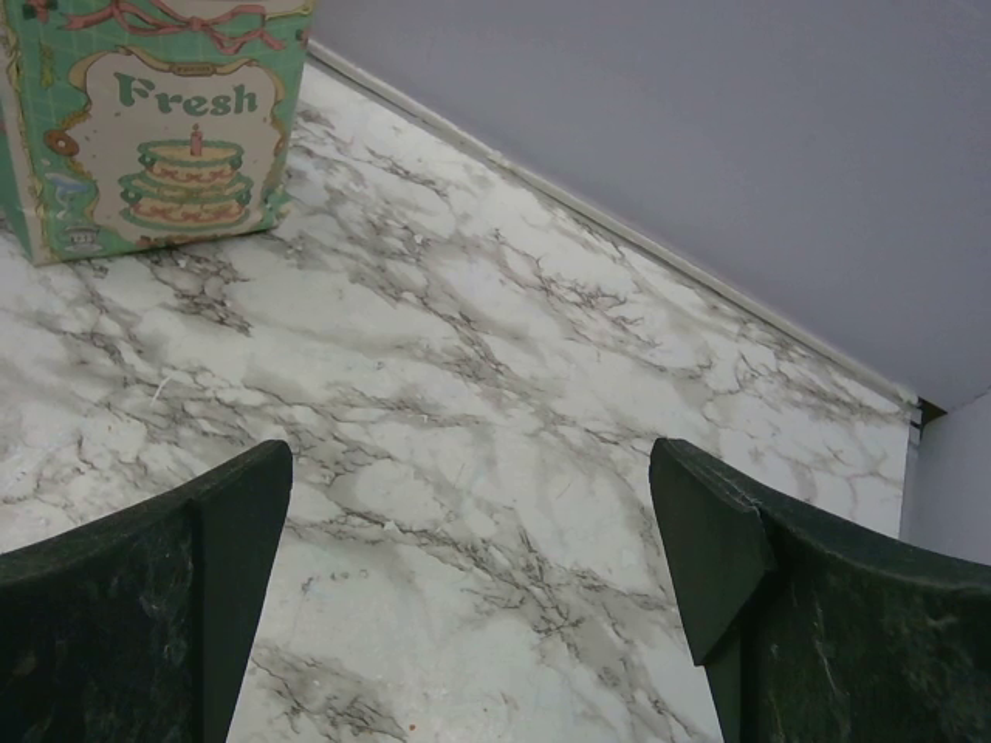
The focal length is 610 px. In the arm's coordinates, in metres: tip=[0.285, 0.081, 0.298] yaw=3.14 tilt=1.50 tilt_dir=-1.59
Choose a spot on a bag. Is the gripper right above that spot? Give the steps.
Bag: pixel (149, 109)
Going straight down, the gripper lands at: (368, 665)
Gap right in the picture ≈ -0.181 m
Gap up in the picture ≈ 0.290 m
Picture right, in the arm's axes = (cos(yaw), sin(yaw)) = (cos(3.14), sin(3.14)) = (-1.000, 0.002)
Picture up, in the arm's axes = (-sin(yaw), cos(yaw)) = (-0.002, -1.000)
Move = gap right × picture right + gap up × picture up = -0.181 × (-1.000, 0.002) + 0.290 × (-0.002, -1.000) = (0.180, -0.290) m
Target = tip + move = (0.285, 0.081) + (0.180, -0.290) = (0.465, -0.209) m
Distance to move = √(0.180² + (-0.290)²) = 0.341 m
Lined up (within 0.02 m)? 0.341 ≥ 0.02, so no
